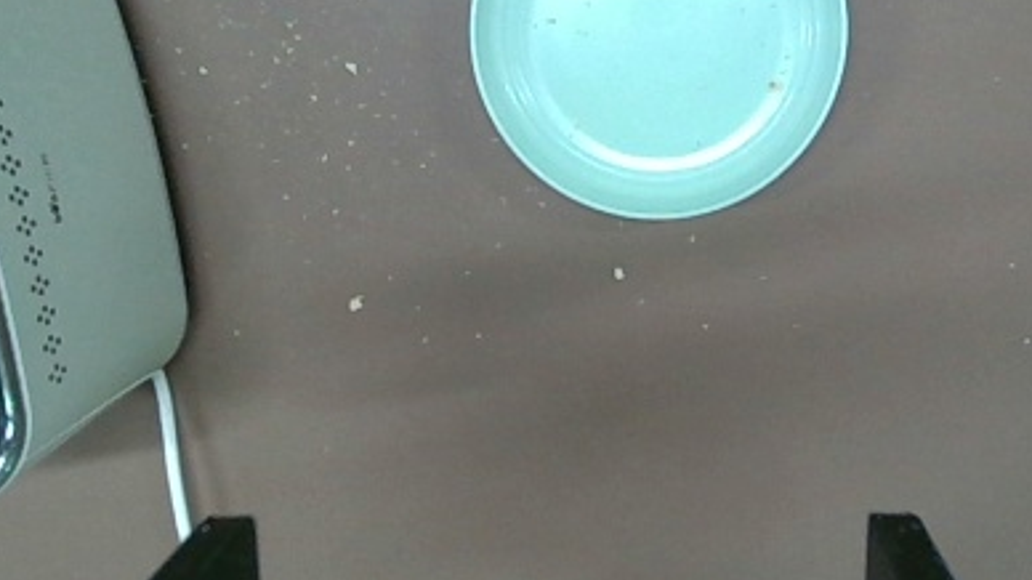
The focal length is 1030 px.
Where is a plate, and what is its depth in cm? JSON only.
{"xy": [660, 3], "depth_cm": 55.5}
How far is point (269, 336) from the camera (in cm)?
58.8
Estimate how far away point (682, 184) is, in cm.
56.2
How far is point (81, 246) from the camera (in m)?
0.47
